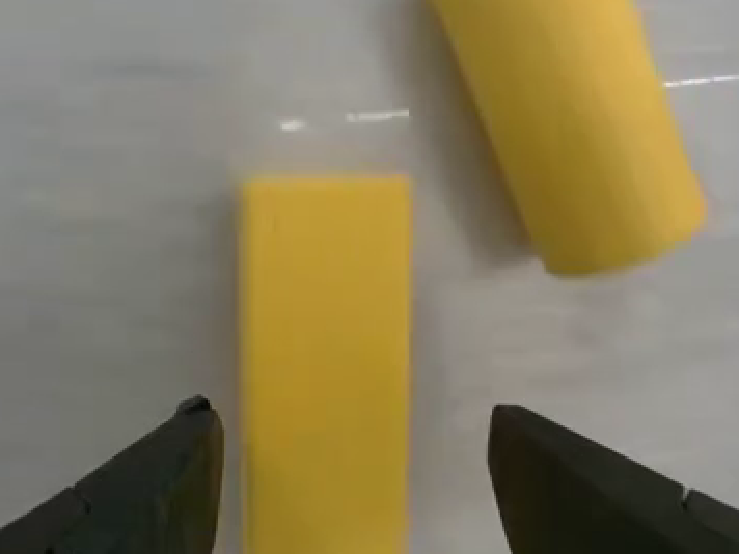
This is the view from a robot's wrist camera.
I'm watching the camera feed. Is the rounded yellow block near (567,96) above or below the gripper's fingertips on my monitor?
Above.

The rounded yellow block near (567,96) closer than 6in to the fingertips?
Yep.

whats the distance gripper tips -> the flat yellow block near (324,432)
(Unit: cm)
0.6cm.

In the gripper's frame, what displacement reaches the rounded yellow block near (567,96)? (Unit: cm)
Right 3.2cm; up 5.1cm; forward 1.3cm.

